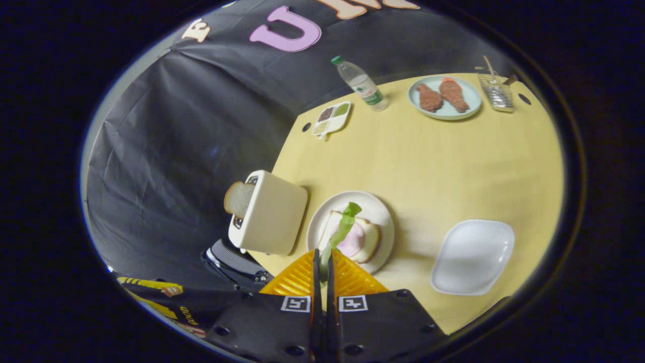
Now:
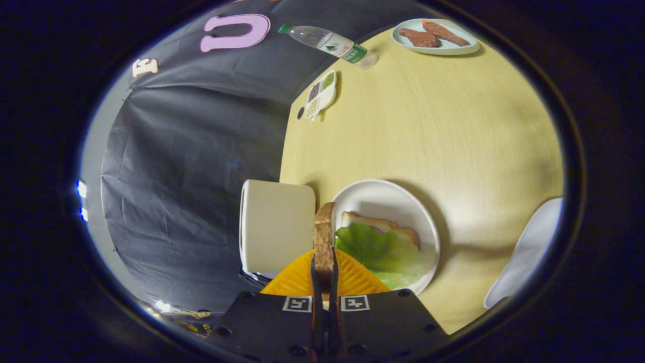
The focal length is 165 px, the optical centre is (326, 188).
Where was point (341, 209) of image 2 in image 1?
[330, 209]
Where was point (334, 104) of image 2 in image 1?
[341, 131]
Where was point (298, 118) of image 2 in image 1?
[303, 131]
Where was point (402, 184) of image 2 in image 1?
[376, 198]
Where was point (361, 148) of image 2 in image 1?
[354, 170]
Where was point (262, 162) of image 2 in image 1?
[254, 159]
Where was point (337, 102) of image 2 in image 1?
[344, 130]
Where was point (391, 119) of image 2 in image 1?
[381, 156]
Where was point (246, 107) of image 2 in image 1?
[258, 105]
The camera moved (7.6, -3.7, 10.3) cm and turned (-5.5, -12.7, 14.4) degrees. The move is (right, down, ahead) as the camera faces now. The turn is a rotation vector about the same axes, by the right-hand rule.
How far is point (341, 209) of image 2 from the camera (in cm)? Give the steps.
Match in image 1: (330, 209)
Lens distortion: small
Without the rotation = (330, 209) rotated by (5.5, 12.7, -14.4) degrees = (370, 187)
Disparity in x = 370 - 341 = 29 px
Pixels from centre = 370 - 326 = 44 px
Depth = (focal length × move right - pixels from centre × move ahead) / disparity = (165 × 7.6 - 44 × 10.3) / 29 = (1254 - 453.2) / 29 = 800.8 / 29 = 27.6 cm
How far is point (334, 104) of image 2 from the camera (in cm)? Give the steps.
Match in image 1: (341, 131)
Lens distortion: too large to triangulate
Depth by eye ≈ 36.9 cm
